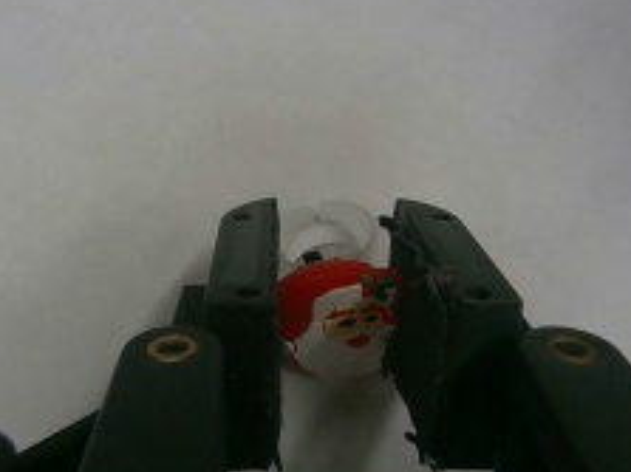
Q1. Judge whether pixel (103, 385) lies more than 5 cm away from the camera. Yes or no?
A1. Yes

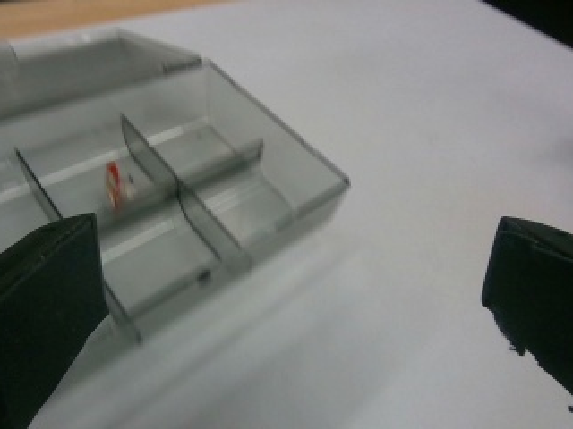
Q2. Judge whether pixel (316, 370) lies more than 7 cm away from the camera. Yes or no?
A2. Yes

